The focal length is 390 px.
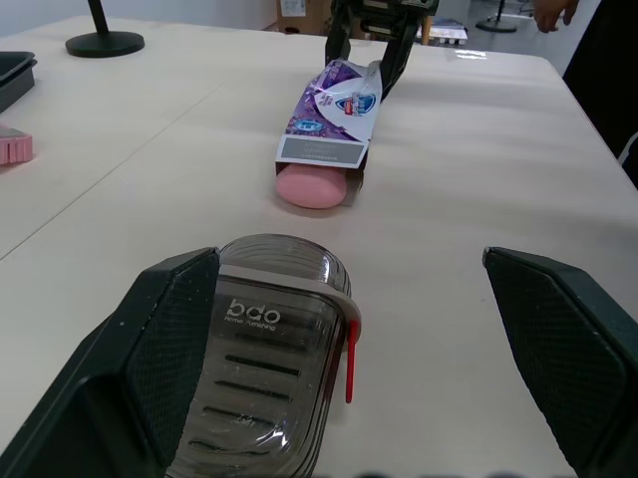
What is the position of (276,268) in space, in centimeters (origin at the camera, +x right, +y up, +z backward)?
(-1.9, -1.3, -16.5)

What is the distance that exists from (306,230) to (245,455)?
155 millimetres

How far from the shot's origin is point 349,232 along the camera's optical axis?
0.254 m

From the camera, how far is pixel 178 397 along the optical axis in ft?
0.238

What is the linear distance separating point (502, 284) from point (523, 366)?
0.063ft

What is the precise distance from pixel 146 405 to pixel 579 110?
52.5 cm

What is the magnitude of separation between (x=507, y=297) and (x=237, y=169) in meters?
0.248

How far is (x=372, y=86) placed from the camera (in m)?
0.301

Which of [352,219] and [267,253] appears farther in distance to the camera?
[352,219]

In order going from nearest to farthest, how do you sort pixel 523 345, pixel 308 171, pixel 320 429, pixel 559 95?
pixel 523 345 → pixel 320 429 → pixel 308 171 → pixel 559 95

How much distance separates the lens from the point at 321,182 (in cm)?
25.4

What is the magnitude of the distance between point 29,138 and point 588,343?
0.377 m

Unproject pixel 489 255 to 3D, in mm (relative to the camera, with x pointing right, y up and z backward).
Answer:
(43, -4, -98)

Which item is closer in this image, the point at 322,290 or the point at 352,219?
the point at 322,290

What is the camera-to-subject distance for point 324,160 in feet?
0.835

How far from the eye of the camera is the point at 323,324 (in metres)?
0.149

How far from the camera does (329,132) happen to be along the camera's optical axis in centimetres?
27.1

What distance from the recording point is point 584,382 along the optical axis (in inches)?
2.56

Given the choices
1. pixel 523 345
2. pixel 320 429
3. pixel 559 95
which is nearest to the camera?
pixel 523 345

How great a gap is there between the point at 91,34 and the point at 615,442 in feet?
2.329

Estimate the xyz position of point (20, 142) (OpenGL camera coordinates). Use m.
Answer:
(-0.236, 0.075, -0.297)

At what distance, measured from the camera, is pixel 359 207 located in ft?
0.902

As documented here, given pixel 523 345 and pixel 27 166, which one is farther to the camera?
pixel 27 166
